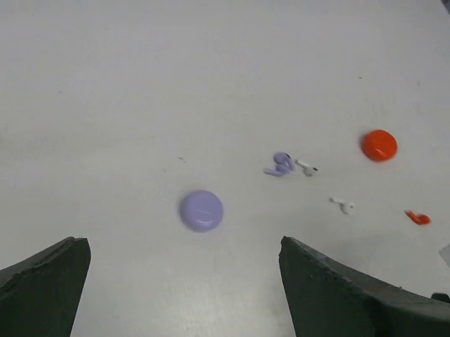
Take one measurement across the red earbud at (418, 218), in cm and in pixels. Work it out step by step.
Real size ≈ 3.2 cm
Edges: (407, 216), (431, 221)
Size in the image = √((431 - 407)² + (221 - 216)²) = 25 px
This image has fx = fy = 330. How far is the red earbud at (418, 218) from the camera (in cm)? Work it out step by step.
Depth = focal length · real size / size in the image = 330 · 3.2 / 25 = 42.2 cm
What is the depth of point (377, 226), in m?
0.445
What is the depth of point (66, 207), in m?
0.372
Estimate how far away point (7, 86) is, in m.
0.407
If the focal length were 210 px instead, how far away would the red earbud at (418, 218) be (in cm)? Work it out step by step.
Depth = focal length · real size / size in the image = 210 · 3.2 / 25 = 26.9 cm
